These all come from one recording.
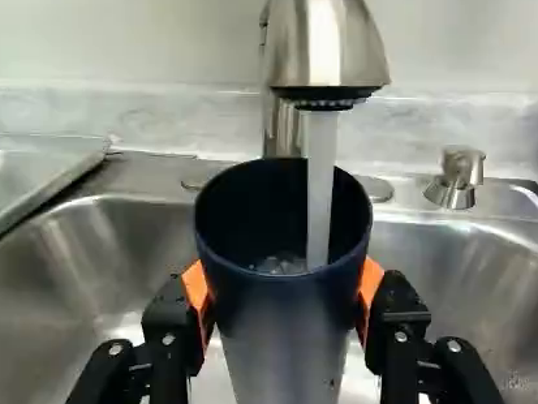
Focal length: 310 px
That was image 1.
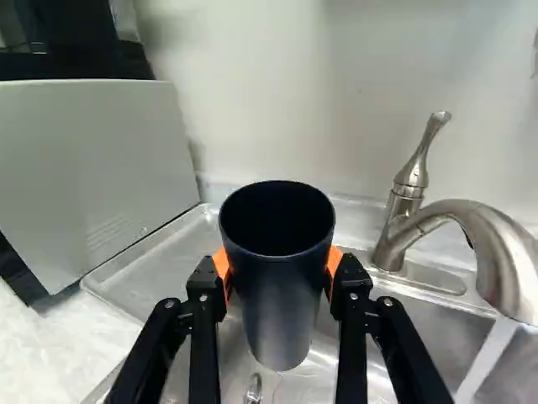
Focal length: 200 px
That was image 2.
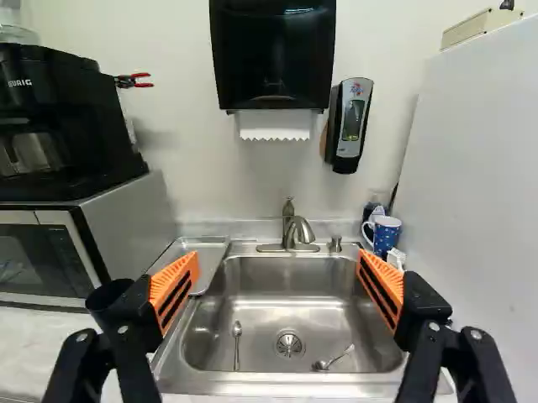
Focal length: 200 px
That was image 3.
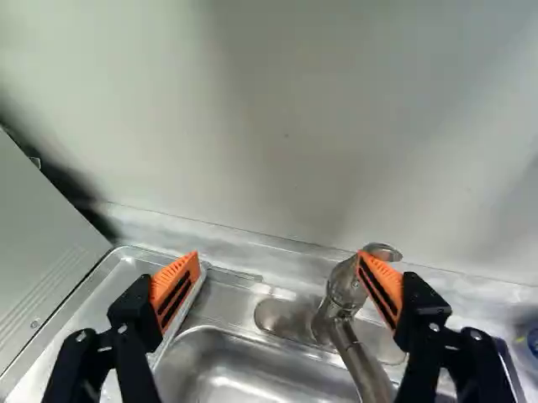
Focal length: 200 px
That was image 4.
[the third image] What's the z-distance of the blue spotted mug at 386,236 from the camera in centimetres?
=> Approximately 72.9 centimetres.
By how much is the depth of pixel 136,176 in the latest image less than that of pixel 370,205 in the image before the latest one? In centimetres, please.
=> 46.6 centimetres.
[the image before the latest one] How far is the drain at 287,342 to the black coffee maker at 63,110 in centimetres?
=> Approximately 92.6 centimetres.
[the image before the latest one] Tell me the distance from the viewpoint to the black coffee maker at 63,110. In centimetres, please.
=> Approximately 47.0 centimetres.
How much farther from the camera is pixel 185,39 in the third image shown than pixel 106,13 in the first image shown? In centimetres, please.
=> 22.1 centimetres.
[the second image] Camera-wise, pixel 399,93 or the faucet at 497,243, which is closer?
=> The faucet at 497,243.
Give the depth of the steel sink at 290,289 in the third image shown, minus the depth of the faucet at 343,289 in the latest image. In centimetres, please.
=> 60.1 centimetres.
